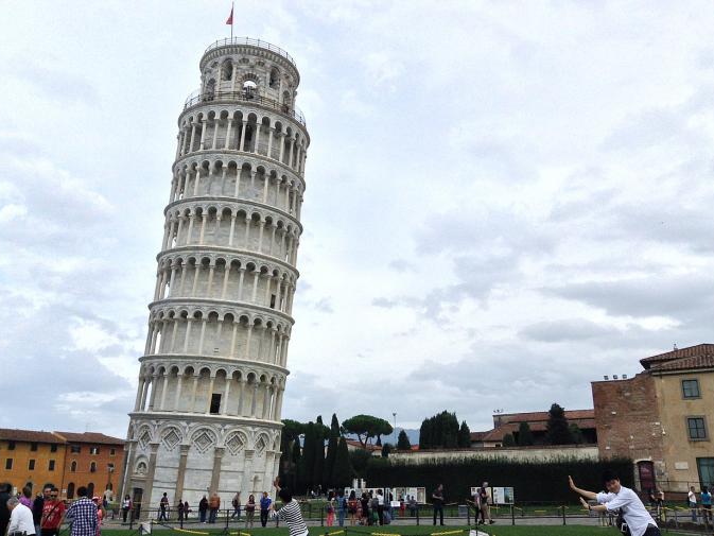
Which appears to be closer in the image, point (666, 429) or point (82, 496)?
point (82, 496)

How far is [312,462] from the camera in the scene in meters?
75.4

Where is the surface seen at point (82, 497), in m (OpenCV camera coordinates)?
(-5.30, 4.41, 11.36)

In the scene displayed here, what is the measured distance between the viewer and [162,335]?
4512 centimetres

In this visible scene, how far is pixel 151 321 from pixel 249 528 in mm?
22221

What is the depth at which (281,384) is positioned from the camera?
46.6 meters

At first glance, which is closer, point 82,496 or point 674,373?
point 82,496

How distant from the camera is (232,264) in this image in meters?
45.4

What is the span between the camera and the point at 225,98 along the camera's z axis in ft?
162

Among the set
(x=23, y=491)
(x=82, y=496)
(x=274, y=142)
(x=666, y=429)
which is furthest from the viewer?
(x=274, y=142)

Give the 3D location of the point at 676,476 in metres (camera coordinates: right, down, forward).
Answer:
(20.96, 13.65, 38.91)

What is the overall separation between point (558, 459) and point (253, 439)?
22281 mm

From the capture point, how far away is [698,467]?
38.6m

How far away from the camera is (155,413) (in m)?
42.2

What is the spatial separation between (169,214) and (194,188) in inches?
132

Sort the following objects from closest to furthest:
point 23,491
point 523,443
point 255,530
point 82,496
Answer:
1. point 82,496
2. point 23,491
3. point 255,530
4. point 523,443

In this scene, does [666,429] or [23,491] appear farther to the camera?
[666,429]

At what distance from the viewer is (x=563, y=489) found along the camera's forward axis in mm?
41697

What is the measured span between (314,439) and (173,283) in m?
38.4

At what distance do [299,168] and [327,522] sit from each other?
100 ft

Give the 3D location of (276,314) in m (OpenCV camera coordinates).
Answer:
(-6.34, 3.66, 46.38)

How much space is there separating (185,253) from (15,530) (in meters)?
34.3

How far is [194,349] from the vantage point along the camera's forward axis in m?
43.4
